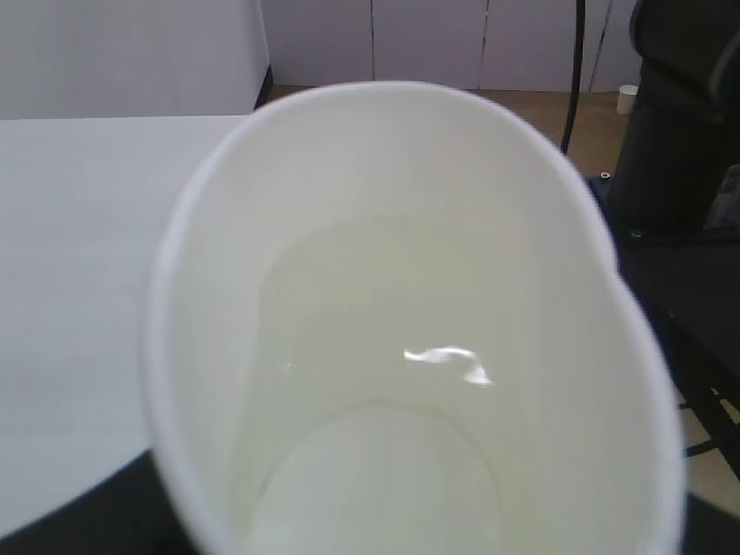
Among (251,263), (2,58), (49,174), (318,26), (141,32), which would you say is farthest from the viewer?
(318,26)

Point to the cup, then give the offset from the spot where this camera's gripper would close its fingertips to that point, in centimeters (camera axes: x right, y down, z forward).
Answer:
(198, 256), offset (-3.3, -3.6, -1.9)

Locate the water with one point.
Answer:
[392, 335]

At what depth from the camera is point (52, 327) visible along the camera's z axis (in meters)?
0.375

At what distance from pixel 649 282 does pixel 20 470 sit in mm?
395

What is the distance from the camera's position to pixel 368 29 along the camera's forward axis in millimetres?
2208

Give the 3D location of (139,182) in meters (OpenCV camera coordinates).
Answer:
(-0.200, -0.066, 0.497)

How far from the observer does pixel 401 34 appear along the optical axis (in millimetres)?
2208

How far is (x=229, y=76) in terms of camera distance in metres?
1.751

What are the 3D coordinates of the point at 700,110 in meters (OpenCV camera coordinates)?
(0.197, -0.088, 0.342)

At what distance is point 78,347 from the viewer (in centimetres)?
36.2

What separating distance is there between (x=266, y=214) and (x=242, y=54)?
1920mm

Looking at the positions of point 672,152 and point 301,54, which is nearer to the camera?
point 672,152

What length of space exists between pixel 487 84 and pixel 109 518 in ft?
8.011

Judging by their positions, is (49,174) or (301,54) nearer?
(49,174)

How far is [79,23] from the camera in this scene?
91.7cm

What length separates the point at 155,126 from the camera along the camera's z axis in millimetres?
567

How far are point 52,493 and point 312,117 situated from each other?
0.275m

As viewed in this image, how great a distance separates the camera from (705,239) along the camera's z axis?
0.407m
